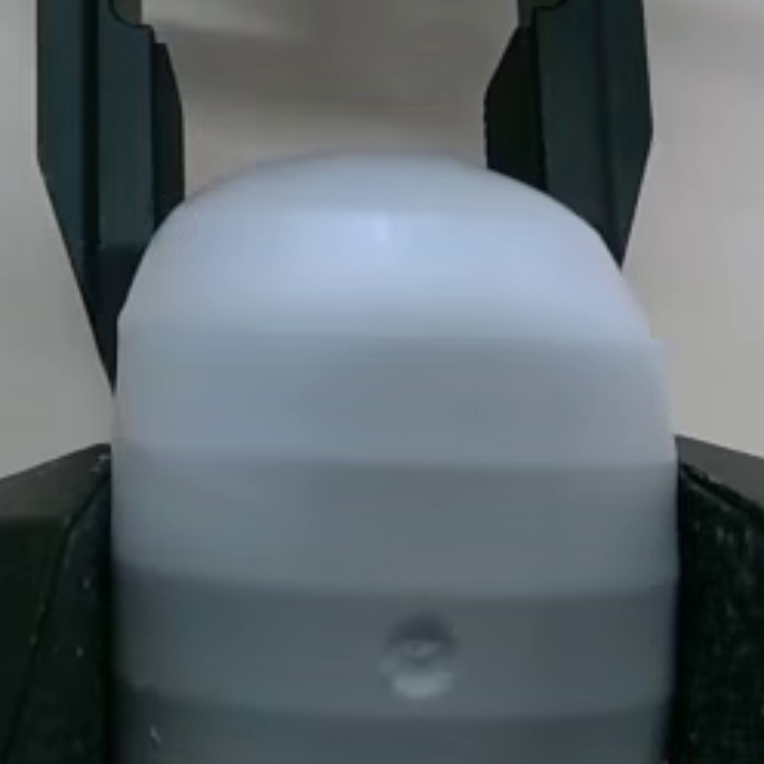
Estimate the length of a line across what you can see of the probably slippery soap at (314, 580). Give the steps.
Actual span ≈ 3.9 cm
Endpoints: (118, 580), (673, 580)
Span in the image = 673 − 118 = 555 px
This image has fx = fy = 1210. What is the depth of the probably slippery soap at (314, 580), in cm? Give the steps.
Distance from the camera = focal length × actual span ÷ span in the image = 1210 × 3.9 ÷ 555 = 8.5 cm
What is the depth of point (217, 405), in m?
0.081
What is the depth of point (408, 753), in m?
0.079
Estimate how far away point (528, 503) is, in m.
0.079
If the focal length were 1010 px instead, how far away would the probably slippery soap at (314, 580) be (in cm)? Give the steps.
Distance from the camera = focal length × actual span ÷ span in the image = 1010 × 3.9 ÷ 555 = 7.1 cm
